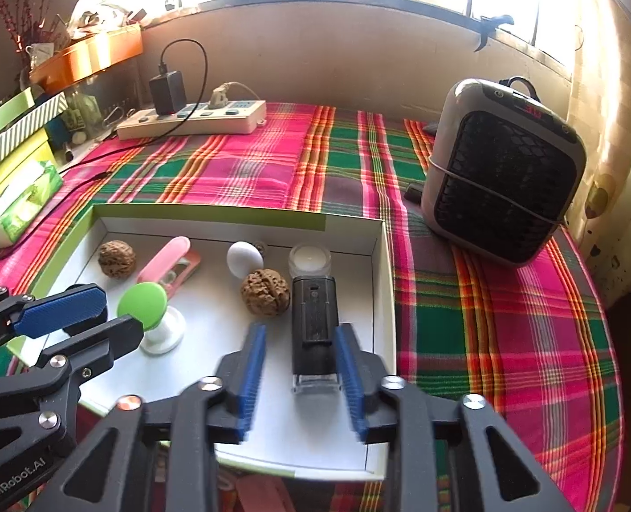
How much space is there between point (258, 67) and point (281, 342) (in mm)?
503

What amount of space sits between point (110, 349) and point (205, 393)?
5.5cm

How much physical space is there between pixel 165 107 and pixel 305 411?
0.434 m

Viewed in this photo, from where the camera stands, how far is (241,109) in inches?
13.06

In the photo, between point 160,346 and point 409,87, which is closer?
point 160,346

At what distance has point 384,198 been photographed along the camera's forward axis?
24.5cm

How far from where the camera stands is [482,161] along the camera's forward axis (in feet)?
0.499

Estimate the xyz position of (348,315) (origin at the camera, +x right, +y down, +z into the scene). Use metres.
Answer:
(0.020, 0.036, 0.165)

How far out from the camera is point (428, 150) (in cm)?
33.1

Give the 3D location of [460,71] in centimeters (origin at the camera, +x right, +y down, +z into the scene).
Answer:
(26.1, -32.5, 35.3)

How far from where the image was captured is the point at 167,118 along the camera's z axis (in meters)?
0.332

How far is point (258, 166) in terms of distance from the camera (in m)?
0.268

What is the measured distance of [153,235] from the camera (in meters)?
0.201

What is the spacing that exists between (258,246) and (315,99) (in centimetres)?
39.7

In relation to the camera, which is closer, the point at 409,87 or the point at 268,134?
the point at 268,134

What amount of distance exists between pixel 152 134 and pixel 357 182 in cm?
32.6

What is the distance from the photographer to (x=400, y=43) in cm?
34.9

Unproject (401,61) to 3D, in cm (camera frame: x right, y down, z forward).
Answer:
(15.6, -33.9, 37.3)

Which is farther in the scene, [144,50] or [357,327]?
[144,50]

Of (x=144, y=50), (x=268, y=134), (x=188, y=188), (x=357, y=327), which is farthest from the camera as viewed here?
(x=144, y=50)

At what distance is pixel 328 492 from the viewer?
0.099m

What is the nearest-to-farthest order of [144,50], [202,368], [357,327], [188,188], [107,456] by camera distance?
[107,456] → [202,368] → [357,327] → [188,188] → [144,50]

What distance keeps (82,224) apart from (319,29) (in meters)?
0.467
